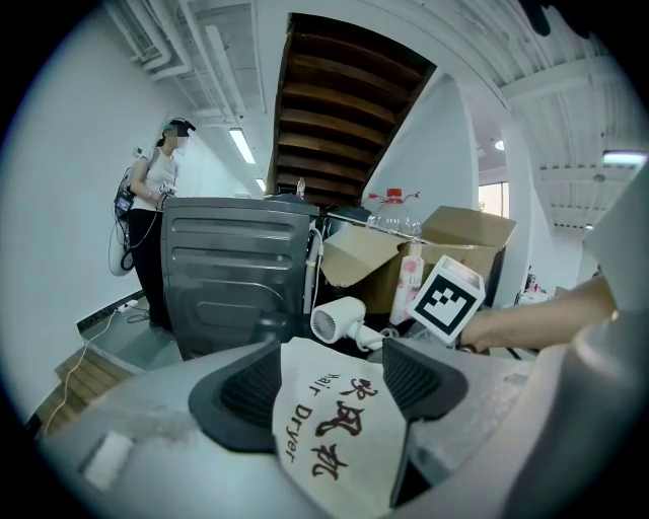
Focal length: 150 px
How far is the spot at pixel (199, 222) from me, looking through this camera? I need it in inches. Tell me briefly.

Looks like 15.1 in.

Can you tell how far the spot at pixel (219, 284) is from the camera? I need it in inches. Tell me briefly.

The depth is 16.8 in.

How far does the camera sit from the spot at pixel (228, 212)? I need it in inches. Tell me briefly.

Close to 15.8 in.

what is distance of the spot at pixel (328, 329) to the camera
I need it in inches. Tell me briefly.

Around 10.7 in.

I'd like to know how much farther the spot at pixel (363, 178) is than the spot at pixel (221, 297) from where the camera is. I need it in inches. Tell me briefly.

Looks like 55.6 in.

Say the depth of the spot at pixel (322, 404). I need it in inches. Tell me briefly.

About 3.8 in.

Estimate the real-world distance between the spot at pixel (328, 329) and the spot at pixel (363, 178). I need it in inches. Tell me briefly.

Somewhere around 80.8 in.

